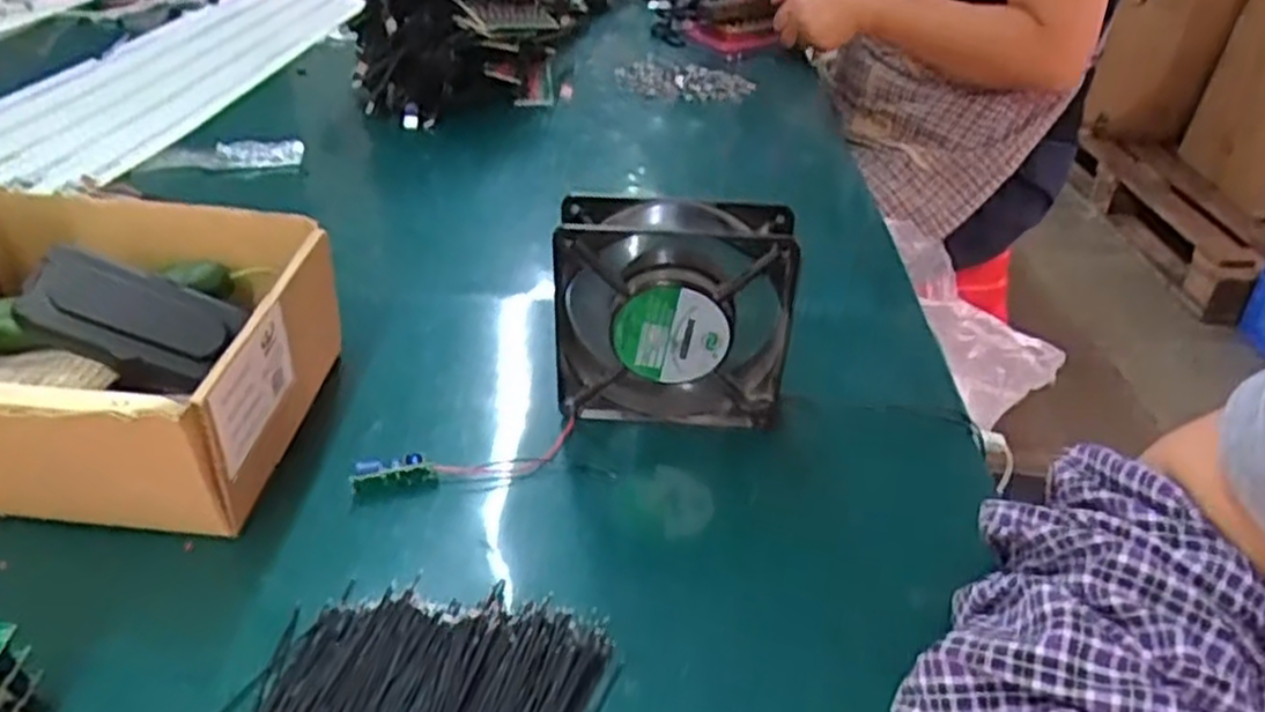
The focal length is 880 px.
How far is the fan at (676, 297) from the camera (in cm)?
47.0
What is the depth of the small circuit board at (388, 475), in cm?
44.5
